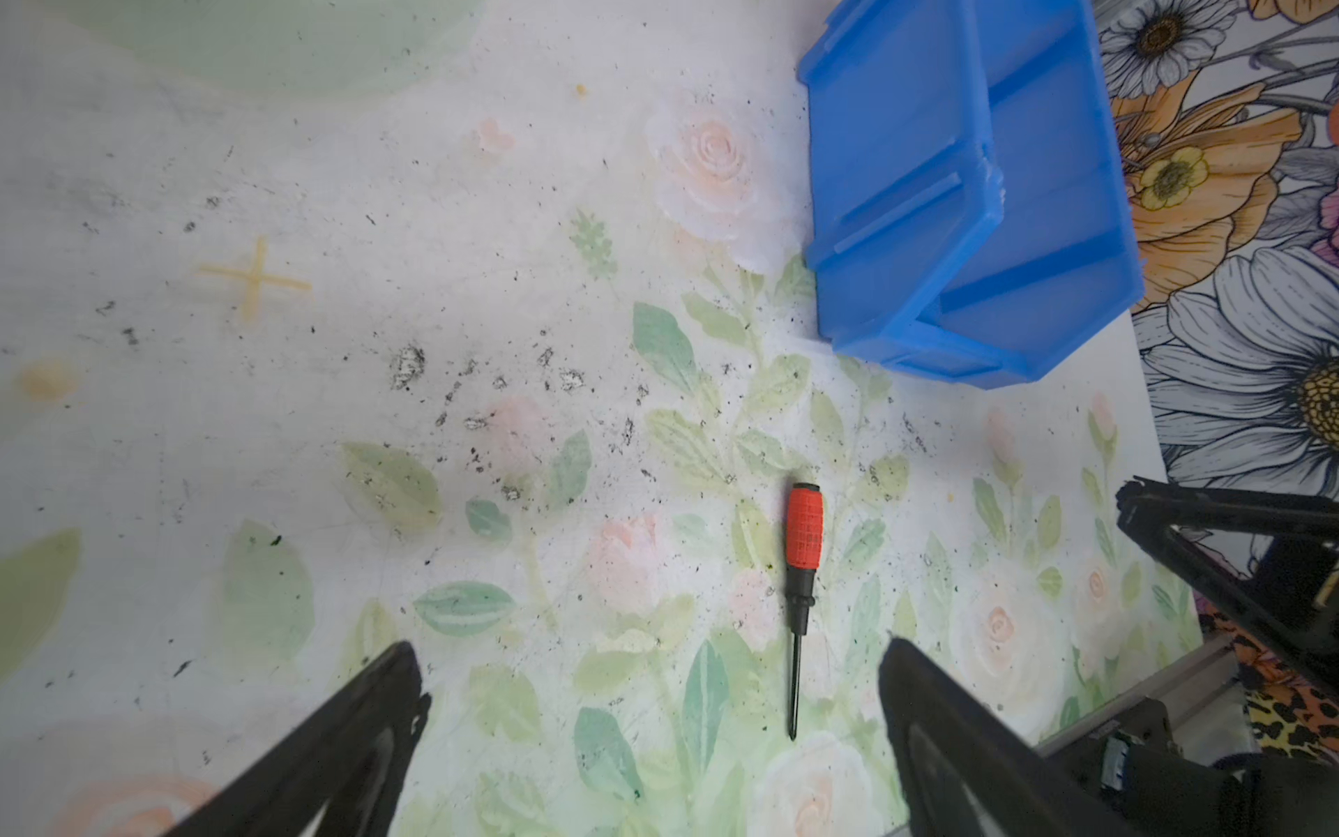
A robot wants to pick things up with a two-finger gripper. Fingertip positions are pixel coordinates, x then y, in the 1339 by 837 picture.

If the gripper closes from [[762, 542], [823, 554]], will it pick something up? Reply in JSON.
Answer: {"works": true}

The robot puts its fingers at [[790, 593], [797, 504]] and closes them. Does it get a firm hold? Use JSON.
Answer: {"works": false, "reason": "too_narrow"}

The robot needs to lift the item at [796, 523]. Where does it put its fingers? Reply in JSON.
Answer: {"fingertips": [[751, 551], [833, 537]]}

